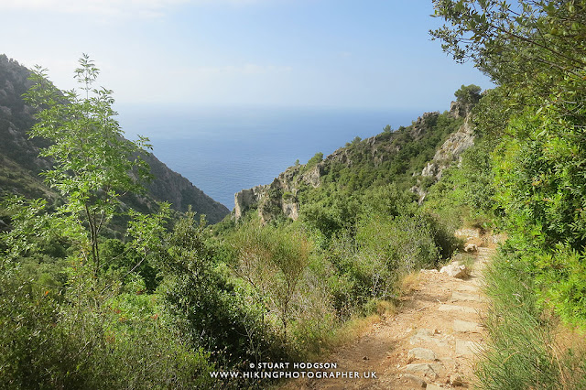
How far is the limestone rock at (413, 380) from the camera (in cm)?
379.1
